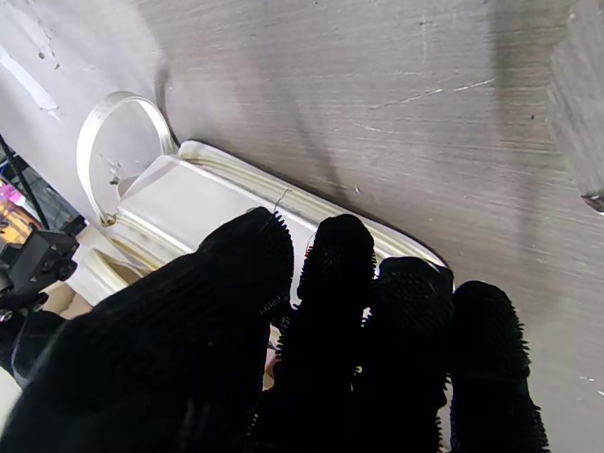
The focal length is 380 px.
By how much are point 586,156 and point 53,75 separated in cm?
44.1

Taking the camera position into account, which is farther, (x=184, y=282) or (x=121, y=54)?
(x=121, y=54)

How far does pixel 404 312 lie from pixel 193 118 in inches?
8.91

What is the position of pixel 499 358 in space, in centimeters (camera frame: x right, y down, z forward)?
(5.2, 3.5, 10.4)

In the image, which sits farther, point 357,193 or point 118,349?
point 357,193

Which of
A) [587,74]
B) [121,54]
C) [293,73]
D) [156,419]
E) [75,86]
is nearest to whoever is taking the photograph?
[156,419]

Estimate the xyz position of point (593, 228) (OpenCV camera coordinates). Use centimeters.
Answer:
(11.4, 0.1, 15.7)

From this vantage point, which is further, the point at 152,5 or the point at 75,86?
the point at 75,86

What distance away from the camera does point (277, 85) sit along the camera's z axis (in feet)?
0.655

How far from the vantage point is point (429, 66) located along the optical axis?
0.478 ft

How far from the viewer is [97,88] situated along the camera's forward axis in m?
0.336

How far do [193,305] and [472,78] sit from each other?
0.125m

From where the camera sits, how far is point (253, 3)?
169 mm

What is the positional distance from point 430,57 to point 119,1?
0.188 metres

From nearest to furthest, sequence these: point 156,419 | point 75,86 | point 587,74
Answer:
point 156,419 → point 587,74 → point 75,86

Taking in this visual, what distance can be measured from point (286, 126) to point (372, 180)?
5.8 centimetres

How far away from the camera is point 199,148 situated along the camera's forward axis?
0.286m

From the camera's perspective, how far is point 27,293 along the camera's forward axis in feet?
0.892

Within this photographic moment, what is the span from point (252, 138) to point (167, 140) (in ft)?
0.331

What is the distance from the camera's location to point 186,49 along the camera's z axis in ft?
0.724

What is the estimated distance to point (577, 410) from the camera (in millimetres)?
267

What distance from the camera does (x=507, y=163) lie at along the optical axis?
15.7 centimetres

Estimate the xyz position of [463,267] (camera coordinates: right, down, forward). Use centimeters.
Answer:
(9.1, 2.3, 22.2)
